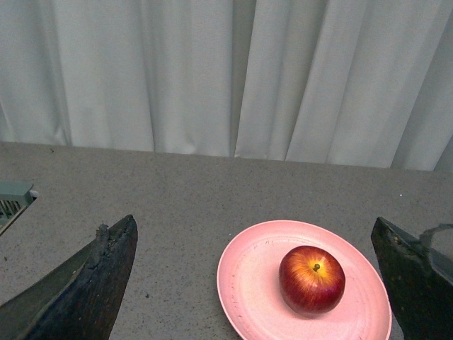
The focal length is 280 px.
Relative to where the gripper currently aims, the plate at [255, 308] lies 3 cm right and 27 cm down.
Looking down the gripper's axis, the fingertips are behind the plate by 15 cm.
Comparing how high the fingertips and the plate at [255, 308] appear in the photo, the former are higher.
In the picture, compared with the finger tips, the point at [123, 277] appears lower.
